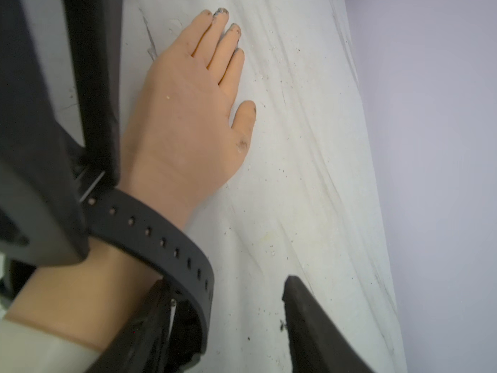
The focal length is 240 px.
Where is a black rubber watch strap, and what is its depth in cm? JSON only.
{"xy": [122, 220], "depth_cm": 7.6}
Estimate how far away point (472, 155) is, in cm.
37.7
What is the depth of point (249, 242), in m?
0.212
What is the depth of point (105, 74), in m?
0.063
